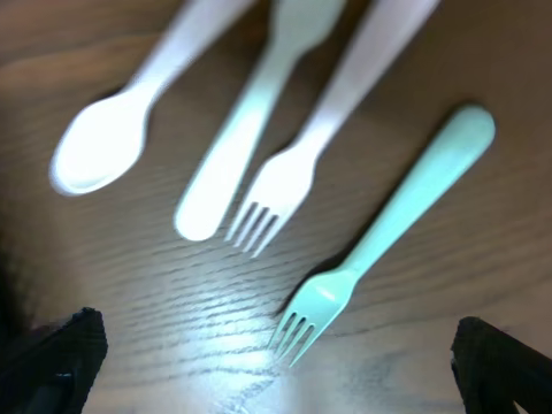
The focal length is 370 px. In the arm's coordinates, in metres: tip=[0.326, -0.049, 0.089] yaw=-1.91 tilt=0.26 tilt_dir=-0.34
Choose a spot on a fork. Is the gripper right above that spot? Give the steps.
Fork: pixel (465, 138)
Where the gripper would land: (277, 238)
Error right in the picture ~ 0.092 m
Error up in the picture ~ 0.053 m
Picture right, in the arm's axes = (cos(yaw), sin(yaw)) = (cos(-1.91), sin(-1.91)) = (-0.333, -0.943)
Picture up, in the arm's axes = (-sin(yaw), cos(yaw)) = (0.943, -0.333)
Move = error right * picture right + error up * picture up = 0.092 * (-0.333, -0.943) + 0.053 * (0.943, -0.333) = (0.019, -0.104) m
New position = tip + move = (0.326, -0.049) + (0.019, -0.104) = (0.345, -0.153) m
Distance to move = sqrt(0.019**2 + (-0.104)**2) = 0.106 m
Lined up (within 0.02 m)? 0.106 >= 0.02, so no
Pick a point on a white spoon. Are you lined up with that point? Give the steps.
White spoon: pixel (101, 143)
Where the gripper would land: (277, 238)
Error right in the picture ~ -0.088 m
Error up in the picture ~ 0.049 m
Picture right, in the arm's axes = (cos(yaw), sin(yaw)) = (cos(-1.91), sin(-1.91)) = (-0.333, -0.943)
Picture up, in the arm's axes = (-sin(yaw), cos(yaw)) = (0.943, -0.333)
Move = error right * picture right + error up * picture up = -0.088 * (-0.333, -0.943) + 0.049 * (0.943, -0.333) = (0.076, 0.067) m
New position = tip + move = (0.326, -0.049) + (0.076, 0.067) = (0.402, 0.018) m
Distance to move = sqrt(0.076**2 + 0.067**2) = 0.101 m
Lined up (within 0.02 m)? 0.101 >= 0.02, so no
